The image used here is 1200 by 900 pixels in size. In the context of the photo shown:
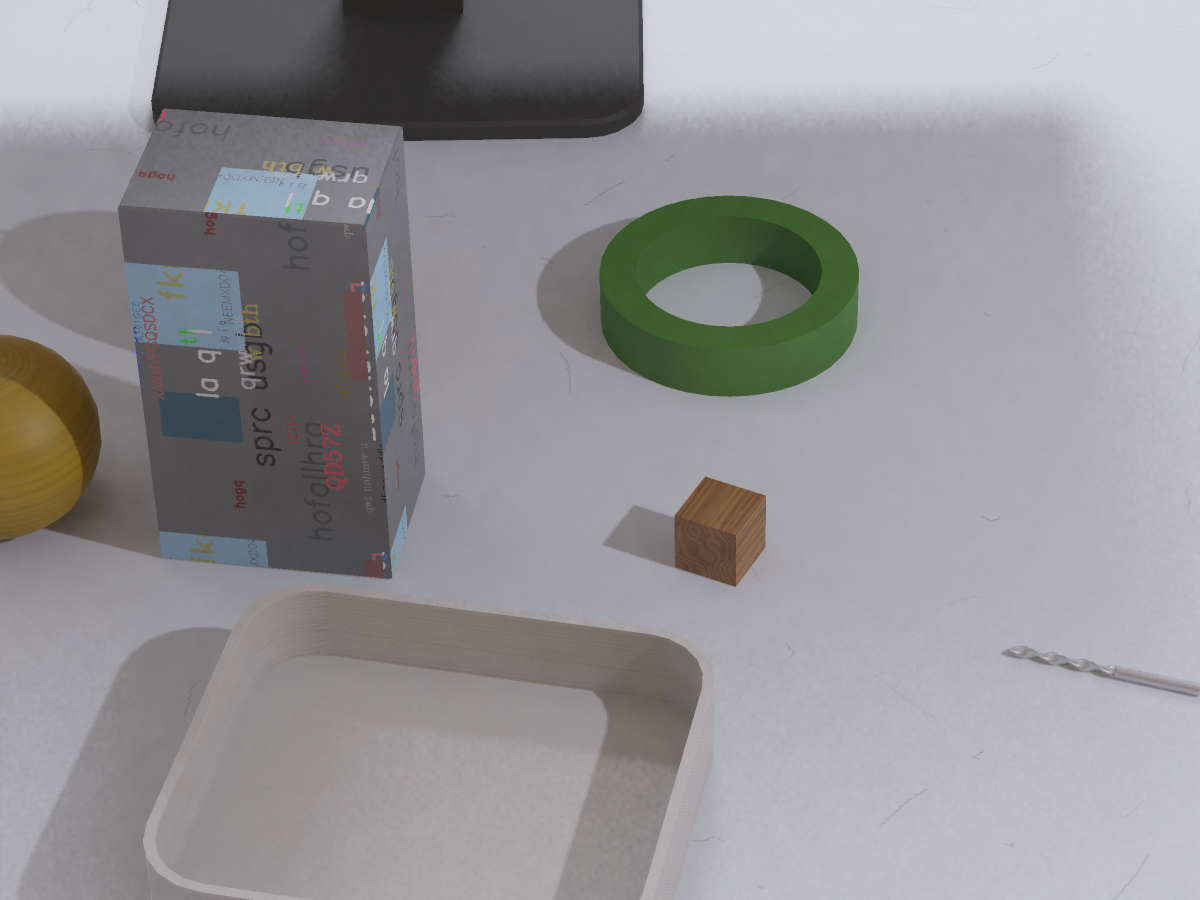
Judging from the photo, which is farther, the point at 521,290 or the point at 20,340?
the point at 521,290

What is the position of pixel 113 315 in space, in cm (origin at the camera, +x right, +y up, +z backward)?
(-20.2, 5.6, -151.0)

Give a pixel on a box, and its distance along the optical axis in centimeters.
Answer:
[276,340], 131.1 centimeters

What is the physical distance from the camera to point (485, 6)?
5.484ft

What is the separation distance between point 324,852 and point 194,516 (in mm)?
170

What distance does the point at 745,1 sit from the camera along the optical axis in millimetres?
1689

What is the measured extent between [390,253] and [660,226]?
21.7cm

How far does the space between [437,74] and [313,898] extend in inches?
19.77

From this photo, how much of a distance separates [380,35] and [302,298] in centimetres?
38.2

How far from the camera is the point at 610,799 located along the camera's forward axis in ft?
4.193

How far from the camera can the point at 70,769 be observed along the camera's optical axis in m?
1.300

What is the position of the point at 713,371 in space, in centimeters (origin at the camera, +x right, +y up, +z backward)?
(4.5, 3.1, -145.2)

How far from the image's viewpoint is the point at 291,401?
1.328 m

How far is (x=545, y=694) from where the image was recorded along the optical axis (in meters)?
1.321

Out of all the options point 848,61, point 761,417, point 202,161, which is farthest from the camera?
point 848,61

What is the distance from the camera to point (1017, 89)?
162.7cm

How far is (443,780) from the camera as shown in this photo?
4.223 ft

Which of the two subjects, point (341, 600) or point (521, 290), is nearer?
point (341, 600)
